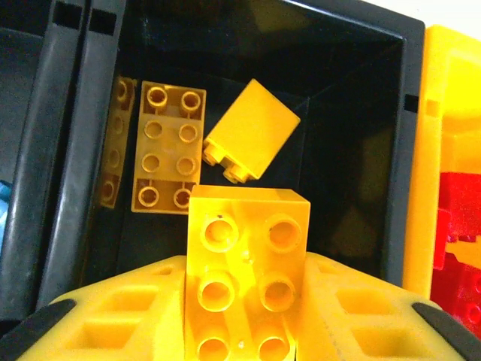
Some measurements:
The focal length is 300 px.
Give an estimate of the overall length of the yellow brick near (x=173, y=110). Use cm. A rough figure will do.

Around 6 cm.

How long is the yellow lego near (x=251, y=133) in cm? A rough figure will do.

Around 4 cm.

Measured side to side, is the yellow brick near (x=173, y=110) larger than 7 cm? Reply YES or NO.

NO.

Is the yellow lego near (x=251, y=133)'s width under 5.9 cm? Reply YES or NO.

YES.

